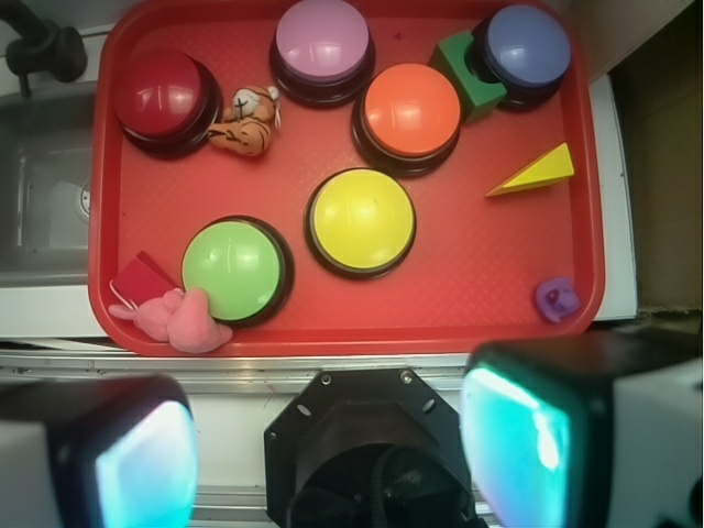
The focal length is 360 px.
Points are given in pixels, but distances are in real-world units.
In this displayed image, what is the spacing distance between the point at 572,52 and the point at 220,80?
0.306m

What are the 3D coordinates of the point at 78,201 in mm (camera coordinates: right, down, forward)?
(-218, -58, 297)

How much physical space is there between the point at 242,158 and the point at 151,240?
0.101 metres

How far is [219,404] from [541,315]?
273 mm

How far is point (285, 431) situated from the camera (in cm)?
26.8

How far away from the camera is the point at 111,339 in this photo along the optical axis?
290 millimetres

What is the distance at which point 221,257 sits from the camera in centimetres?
25.8

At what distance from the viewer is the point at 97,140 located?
0.287 meters

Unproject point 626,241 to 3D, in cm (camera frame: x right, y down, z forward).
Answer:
(25.8, -2.5, 30.3)

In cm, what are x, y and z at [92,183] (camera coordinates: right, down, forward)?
(-19.8, -7.1, 28.6)

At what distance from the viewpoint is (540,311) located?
11.46 inches

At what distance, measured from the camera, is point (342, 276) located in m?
0.290

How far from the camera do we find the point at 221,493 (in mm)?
282

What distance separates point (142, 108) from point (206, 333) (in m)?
0.180

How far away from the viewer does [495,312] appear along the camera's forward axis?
295mm

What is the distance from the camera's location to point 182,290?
10.86 inches

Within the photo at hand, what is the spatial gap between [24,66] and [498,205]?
0.418m

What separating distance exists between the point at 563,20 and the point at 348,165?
0.786ft
